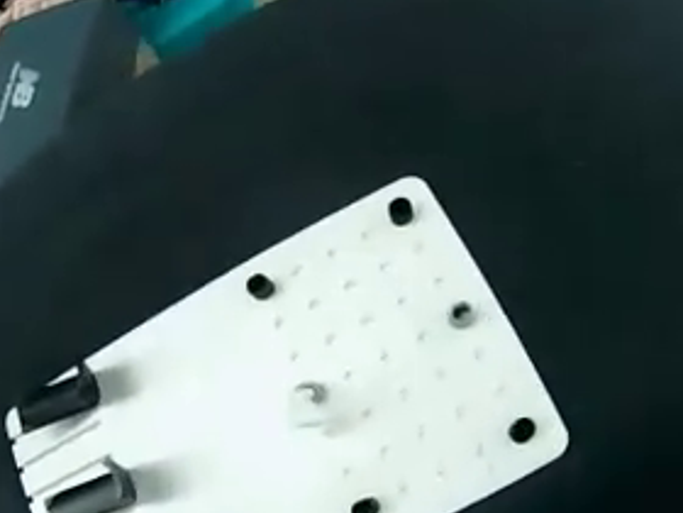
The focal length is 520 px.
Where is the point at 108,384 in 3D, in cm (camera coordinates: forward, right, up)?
(26.5, -13.3, -6.9)

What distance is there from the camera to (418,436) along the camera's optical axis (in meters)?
0.224

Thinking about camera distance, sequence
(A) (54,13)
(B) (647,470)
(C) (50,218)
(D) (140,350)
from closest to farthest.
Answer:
(B) (647,470)
(D) (140,350)
(C) (50,218)
(A) (54,13)

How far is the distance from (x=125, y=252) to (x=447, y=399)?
8.26 inches

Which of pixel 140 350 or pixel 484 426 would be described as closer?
pixel 484 426

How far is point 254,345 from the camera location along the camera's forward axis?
0.255 meters

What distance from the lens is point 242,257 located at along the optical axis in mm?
282

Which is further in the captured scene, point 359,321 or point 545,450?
point 359,321

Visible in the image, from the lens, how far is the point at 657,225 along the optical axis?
0.242 metres

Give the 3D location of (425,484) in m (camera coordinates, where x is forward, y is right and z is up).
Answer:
(0.216, 0.039, -0.103)

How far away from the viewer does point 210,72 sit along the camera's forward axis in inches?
13.34

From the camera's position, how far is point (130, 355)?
0.879 feet

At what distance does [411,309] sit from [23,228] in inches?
11.38

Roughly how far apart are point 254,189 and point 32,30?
609 millimetres

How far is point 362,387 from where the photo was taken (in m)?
0.237

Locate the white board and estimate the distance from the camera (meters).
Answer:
(379, 343), 0.243 meters

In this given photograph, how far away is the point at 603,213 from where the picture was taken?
250 millimetres

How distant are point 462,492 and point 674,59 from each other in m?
0.305
